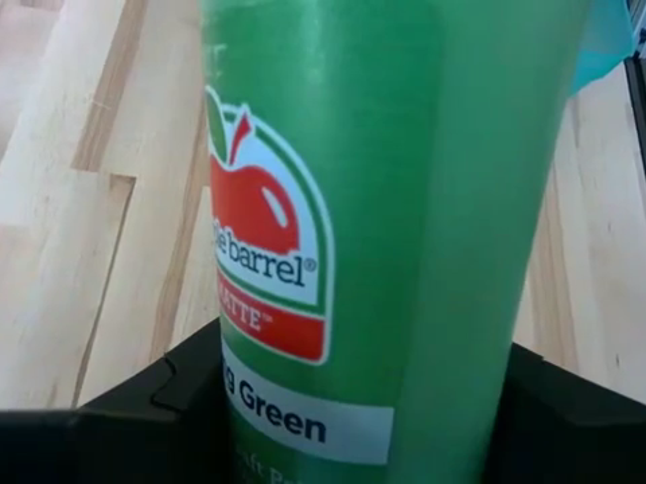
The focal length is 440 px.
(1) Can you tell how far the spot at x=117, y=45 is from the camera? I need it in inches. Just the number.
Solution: 12.3
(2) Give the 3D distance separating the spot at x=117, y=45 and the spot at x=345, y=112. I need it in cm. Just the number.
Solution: 33.3
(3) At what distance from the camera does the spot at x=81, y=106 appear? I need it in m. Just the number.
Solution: 0.290
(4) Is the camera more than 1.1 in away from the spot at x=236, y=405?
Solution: yes
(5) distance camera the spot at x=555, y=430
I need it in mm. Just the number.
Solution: 60
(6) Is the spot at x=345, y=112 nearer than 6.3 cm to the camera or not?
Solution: yes
